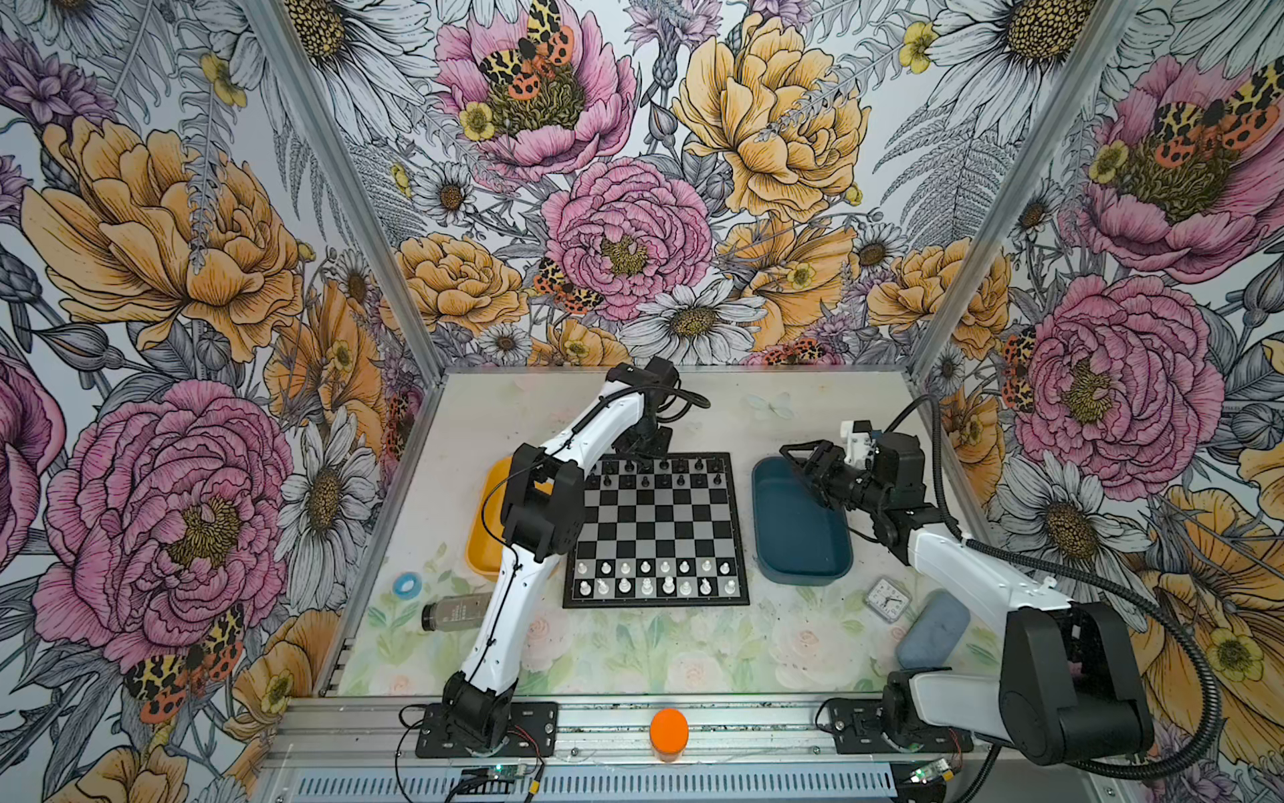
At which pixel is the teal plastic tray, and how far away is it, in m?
(802, 539), 0.930 m
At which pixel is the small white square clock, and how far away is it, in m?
(886, 598), 0.863 m
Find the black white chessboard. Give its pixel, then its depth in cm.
(653, 529), 94.7 cm
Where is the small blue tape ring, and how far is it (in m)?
(407, 585), 0.890 m
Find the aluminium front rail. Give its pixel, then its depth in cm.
(342, 731), 76.9 cm
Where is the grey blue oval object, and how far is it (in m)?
(933, 635), 0.812 m
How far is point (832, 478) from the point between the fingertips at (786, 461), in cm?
10.5
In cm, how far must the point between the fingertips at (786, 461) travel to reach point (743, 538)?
18.0
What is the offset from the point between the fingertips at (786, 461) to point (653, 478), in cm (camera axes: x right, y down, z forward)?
-22.9, 4.6, 14.6
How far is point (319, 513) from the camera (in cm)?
85.4
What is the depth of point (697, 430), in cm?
112.3
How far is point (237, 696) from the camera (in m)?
0.685
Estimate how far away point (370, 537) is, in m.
1.005
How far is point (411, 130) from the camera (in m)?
0.860
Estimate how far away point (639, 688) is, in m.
0.794
